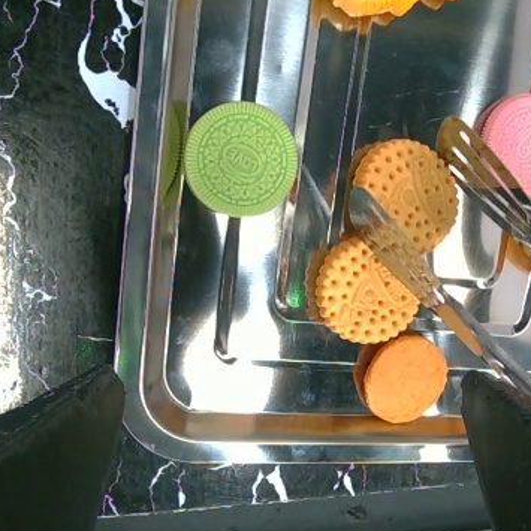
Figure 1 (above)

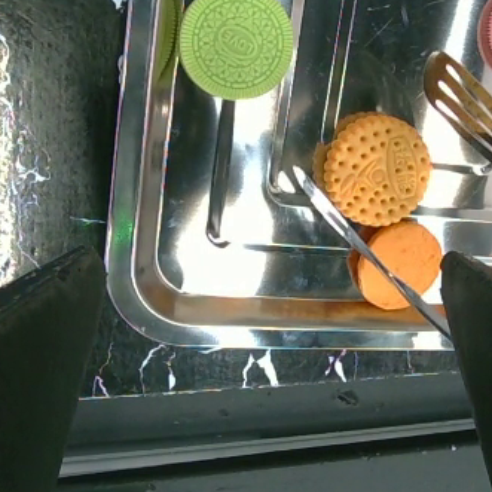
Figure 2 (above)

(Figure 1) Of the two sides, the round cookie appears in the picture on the right.
